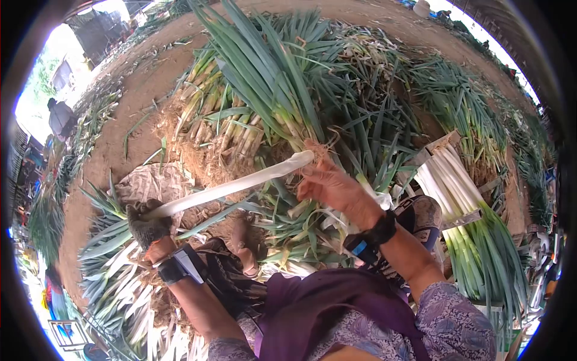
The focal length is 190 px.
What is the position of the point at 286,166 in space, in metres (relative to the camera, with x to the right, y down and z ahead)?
(-0.006, -0.034, 0.285)

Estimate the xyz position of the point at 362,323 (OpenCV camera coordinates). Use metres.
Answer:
(0.102, 0.190, 0.193)

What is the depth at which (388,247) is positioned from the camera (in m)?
0.279

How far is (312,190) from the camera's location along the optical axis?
0.336m

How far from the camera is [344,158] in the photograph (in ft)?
2.339

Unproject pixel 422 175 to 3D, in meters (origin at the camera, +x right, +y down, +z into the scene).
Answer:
(0.473, -0.046, 0.537)

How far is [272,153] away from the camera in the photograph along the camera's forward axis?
28.13 inches

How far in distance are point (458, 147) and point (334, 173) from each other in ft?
3.429

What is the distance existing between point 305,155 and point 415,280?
296mm

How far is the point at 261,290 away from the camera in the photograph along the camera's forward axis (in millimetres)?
359

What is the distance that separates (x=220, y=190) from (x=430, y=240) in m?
0.431

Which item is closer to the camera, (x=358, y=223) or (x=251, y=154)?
(x=358, y=223)

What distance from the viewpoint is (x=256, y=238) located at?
2.406 ft

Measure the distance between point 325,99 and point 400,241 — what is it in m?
0.726

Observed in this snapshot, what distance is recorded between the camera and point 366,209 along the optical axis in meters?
0.288

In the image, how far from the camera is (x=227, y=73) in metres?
0.524

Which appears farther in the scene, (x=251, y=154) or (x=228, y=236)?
(x=228, y=236)

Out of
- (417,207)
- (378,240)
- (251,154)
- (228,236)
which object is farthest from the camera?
(228,236)

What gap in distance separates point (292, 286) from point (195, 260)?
24.6 cm

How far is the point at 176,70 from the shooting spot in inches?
48.66

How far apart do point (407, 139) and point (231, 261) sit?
36.20 inches

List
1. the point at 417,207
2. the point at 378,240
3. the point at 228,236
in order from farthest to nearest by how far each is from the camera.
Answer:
the point at 228,236 > the point at 417,207 > the point at 378,240

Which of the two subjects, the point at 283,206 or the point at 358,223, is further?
the point at 283,206
